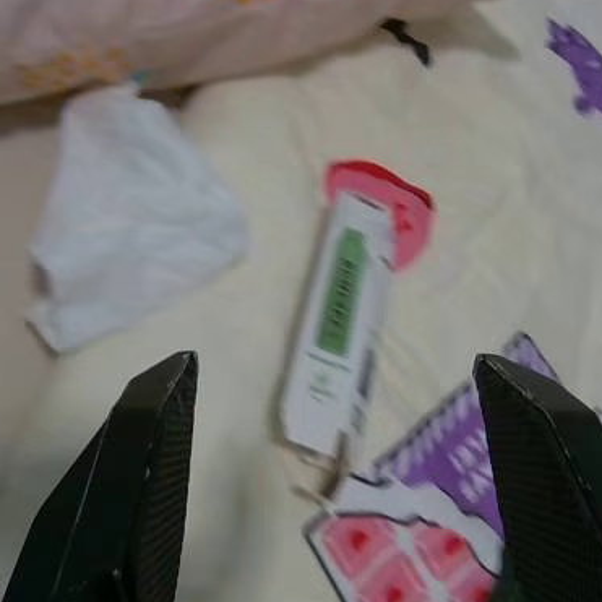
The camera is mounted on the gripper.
1. Suppose the robot wants the white tissue dead centre in its view. Should it rotate the camera left or right?
left
2. On a centred gripper, which side is a bumper pad against the white tissue least needed, right or left?
right
